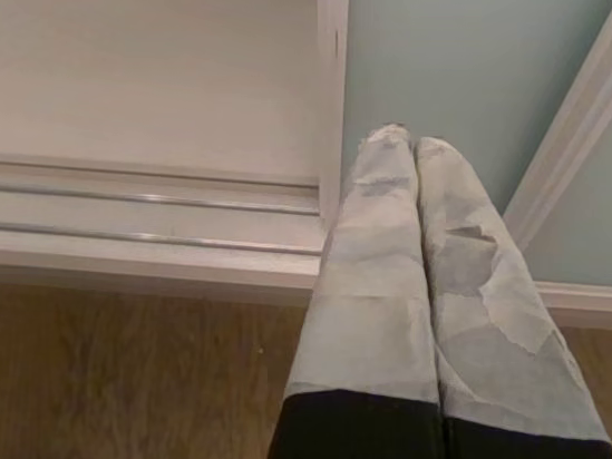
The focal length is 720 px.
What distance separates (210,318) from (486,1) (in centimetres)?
42.4

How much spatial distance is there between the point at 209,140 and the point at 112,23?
0.175 m

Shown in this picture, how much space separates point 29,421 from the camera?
66.4 cm

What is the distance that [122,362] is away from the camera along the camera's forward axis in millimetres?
684

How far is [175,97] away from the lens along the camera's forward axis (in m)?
0.718

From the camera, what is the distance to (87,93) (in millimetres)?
719

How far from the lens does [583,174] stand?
1.557 feet

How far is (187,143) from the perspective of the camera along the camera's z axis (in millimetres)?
700

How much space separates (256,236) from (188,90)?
0.553ft

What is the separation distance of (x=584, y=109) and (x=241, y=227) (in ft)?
1.164

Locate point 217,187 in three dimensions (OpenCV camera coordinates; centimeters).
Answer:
(-8.5, -4.1, 69.2)

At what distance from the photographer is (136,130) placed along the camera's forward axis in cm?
70.5

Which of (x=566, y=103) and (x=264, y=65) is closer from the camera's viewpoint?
(x=566, y=103)

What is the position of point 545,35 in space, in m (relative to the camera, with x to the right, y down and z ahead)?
(0.138, -0.113, 0.404)

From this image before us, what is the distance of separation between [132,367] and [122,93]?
267 mm

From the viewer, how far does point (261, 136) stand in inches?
27.58

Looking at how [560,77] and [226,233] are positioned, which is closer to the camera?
[560,77]

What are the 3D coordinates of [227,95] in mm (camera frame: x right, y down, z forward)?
(-78, -135, 717)

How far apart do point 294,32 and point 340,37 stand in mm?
344

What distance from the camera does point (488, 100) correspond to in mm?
467
